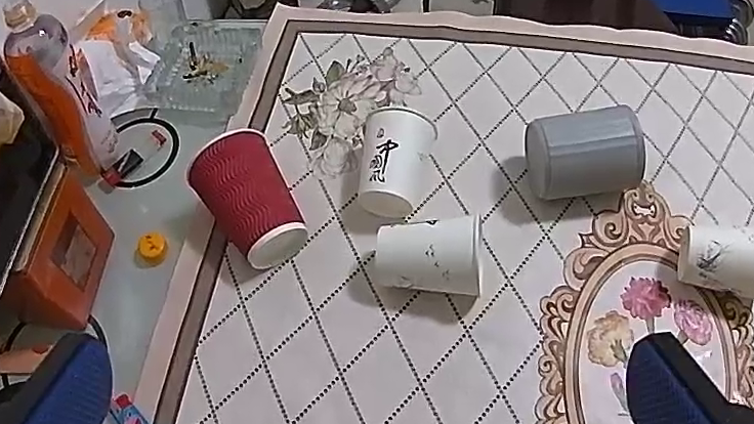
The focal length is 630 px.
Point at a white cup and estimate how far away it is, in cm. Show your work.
Location: (396, 163)
Edge pixels: (362, 160), (433, 168)
Size in pixels = √((433 − 362)² + (168 − 160)²) = 71 px
Physical size ≈ 7.0 cm
Depth = focal length × physical size ÷ size in pixels = 630 × 7.0 ÷ 71 = 62.1 cm
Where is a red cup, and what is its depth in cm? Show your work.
Location: (237, 176)
Edge pixels: (214, 139), (288, 258)
Size in pixels = √((288 − 214)² + (258 − 139)²) = 140 px
Physical size ≈ 12.8 cm
Depth = focal length × physical size ÷ size in pixels = 630 × 12.8 ÷ 140 = 57.6 cm
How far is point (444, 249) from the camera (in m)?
0.509
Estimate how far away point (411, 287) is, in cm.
55.7
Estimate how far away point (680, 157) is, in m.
0.626
